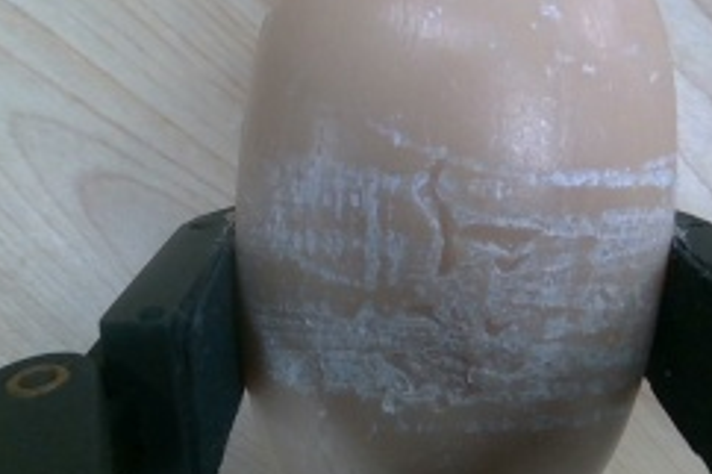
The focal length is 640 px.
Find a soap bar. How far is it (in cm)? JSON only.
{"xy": [454, 166], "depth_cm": 6.0}
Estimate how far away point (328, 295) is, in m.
0.066
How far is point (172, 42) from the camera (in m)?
0.108
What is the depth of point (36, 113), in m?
0.110
